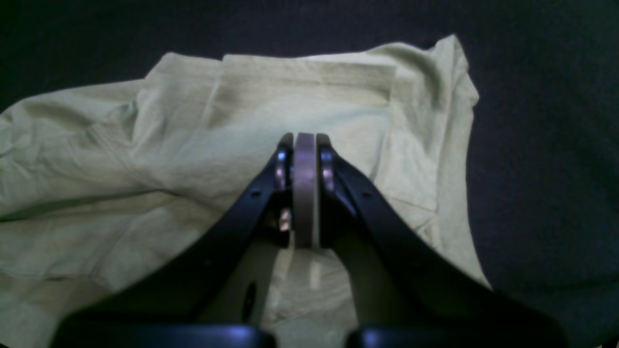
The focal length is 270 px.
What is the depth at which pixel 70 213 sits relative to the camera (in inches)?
7.79

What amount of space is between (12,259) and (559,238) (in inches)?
15.54

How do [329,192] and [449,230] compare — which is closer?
[329,192]

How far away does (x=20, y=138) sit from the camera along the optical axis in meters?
0.190

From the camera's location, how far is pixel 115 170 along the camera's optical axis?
179 mm

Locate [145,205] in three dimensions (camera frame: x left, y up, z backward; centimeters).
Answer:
(12.0, -2.2, -19.2)

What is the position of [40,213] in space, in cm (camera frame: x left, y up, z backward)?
(20.5, -3.0, -19.8)

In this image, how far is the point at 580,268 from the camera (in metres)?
0.176

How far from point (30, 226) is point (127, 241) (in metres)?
0.087

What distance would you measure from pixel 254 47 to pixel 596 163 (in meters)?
0.260

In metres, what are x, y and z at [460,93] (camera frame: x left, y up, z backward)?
(-0.106, 0.057, -0.186)

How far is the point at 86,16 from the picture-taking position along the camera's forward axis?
0.214 m

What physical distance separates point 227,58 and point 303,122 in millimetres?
69

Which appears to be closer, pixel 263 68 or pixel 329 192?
pixel 329 192

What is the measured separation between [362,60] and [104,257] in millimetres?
227

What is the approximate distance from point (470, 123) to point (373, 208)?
15.5cm

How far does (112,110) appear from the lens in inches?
7.25

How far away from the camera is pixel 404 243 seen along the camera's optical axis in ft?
0.209

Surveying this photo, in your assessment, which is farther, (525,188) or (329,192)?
(525,188)

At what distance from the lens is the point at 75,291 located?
0.626 feet

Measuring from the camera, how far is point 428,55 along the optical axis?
18.1 centimetres
